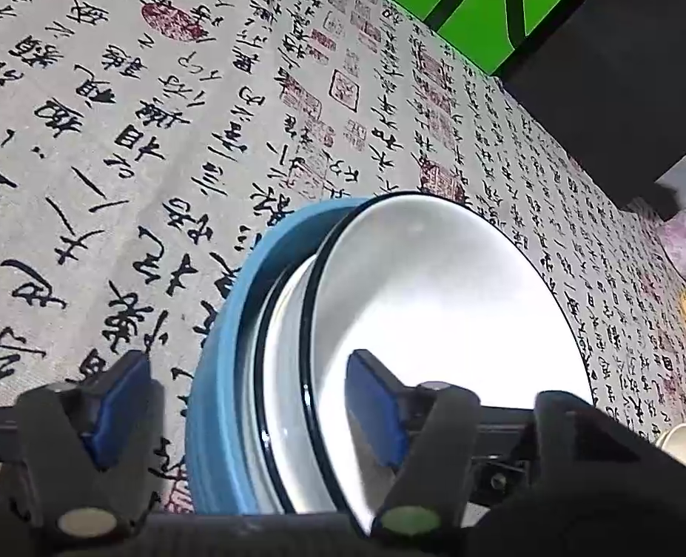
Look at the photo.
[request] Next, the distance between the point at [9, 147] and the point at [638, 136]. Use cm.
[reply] roughly 74.2 cm
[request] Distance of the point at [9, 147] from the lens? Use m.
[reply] roughly 0.184 m
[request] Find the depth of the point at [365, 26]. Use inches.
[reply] roughly 19.3 in
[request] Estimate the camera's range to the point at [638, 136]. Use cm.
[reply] roughly 67.0 cm
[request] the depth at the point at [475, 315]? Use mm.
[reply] roughly 183 mm
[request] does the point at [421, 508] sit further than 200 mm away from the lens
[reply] no
